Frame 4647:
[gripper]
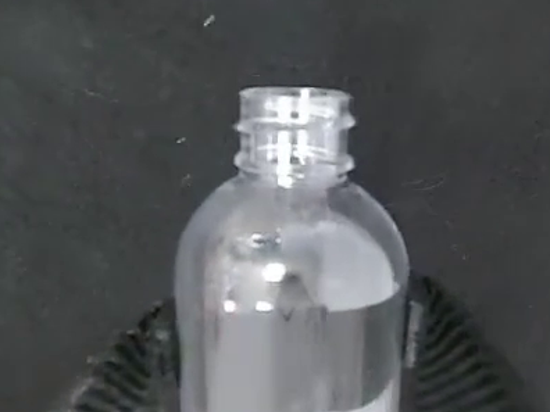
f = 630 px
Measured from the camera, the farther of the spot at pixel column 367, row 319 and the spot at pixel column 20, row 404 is the spot at pixel column 20, row 404.
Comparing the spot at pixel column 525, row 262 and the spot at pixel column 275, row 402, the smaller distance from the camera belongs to the spot at pixel column 275, row 402.
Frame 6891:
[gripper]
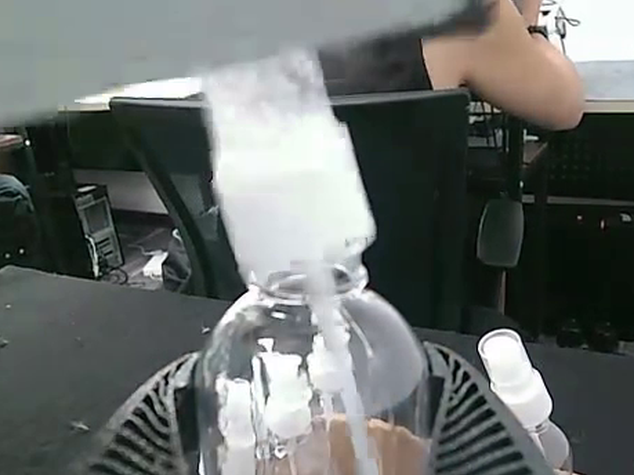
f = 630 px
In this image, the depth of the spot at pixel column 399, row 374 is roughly 114mm.
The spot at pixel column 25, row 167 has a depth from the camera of 2209mm.
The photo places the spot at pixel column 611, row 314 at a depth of 1653mm.
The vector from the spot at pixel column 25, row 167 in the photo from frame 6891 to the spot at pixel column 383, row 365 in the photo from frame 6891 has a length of 2344mm.
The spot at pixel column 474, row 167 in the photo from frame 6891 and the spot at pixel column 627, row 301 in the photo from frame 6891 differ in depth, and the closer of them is the spot at pixel column 474, row 167 in the photo from frame 6891.
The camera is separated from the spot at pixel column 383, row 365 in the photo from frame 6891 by 113mm.
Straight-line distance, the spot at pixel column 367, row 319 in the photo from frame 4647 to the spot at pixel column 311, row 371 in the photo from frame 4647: 14mm.
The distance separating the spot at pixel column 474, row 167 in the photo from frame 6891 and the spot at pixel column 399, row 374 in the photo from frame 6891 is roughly 1191mm.
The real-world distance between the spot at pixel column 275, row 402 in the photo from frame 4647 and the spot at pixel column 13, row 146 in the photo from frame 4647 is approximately 75mm.
